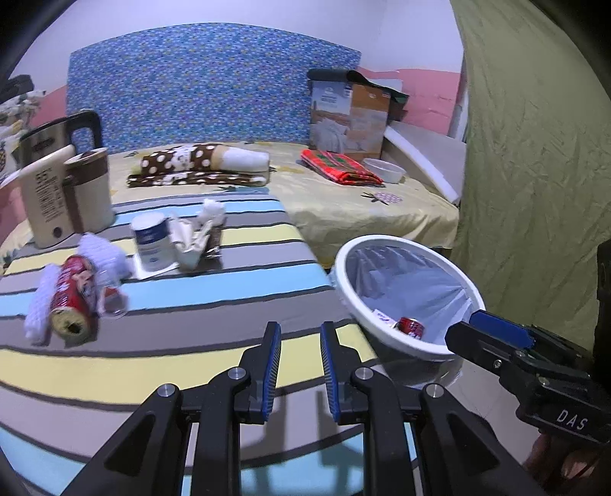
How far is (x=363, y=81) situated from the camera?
882 millimetres

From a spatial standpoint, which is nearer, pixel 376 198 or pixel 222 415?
pixel 222 415

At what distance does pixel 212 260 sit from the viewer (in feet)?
0.91

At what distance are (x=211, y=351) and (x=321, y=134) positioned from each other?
1404mm

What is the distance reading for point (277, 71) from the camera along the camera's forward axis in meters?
1.06

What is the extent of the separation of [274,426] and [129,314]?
0.18 meters

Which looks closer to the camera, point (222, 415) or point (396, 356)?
point (222, 415)

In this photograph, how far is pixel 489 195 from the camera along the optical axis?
0.74 meters

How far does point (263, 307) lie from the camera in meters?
0.23

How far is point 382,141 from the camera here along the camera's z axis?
122.5 cm

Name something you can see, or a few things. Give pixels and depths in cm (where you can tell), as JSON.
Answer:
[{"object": "red can", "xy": [411, 327], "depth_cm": 34.6}, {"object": "striped table", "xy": [214, 336], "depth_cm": 19.4}, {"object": "green curtain", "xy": [535, 153]}, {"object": "white trash bin", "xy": [386, 328], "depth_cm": 22.2}, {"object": "folded dotted blanket", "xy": [199, 168], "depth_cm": 67.2}, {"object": "bed", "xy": [363, 206], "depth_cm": 71.1}]

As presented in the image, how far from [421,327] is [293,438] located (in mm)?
297

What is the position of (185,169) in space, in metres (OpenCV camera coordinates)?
(-0.390, -0.326, 0.660)

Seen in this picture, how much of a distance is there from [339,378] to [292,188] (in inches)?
28.56

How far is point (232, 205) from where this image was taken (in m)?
0.41

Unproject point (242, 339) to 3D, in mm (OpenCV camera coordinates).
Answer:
(-53, 64, 198)

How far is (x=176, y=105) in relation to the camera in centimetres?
95.8

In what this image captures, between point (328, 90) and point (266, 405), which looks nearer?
point (266, 405)
